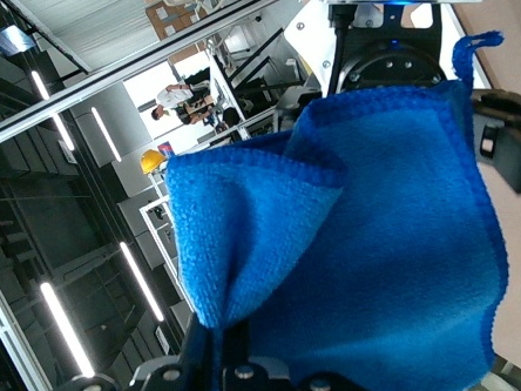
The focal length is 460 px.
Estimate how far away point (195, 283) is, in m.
0.140
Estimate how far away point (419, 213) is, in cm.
15.9
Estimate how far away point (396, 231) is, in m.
0.158
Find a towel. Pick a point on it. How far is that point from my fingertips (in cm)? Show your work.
Where the fingertips would meet: pixel (219, 336), depth ≈ 16.4 cm
Towel: pixel (344, 233), depth ≈ 15.7 cm
Forward = object depth − fingertip depth = 15.7 − 16.4 = -0.7 cm
Right of the fingertips ≈ 4.4 cm
Down from the fingertips ≈ -3.8 cm
Distance = √(forward² + right² + down²) = √((-0.7)² + 4.4² + (-3.8)²) = 5.9 cm
